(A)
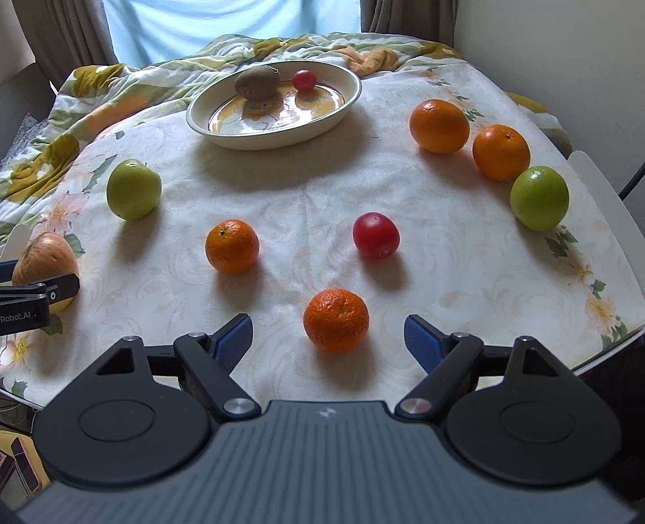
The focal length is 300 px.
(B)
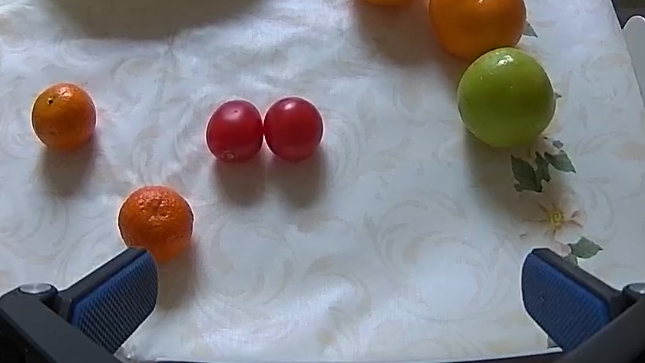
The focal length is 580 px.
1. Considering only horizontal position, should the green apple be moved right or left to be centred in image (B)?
Left.
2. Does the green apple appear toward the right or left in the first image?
Left.
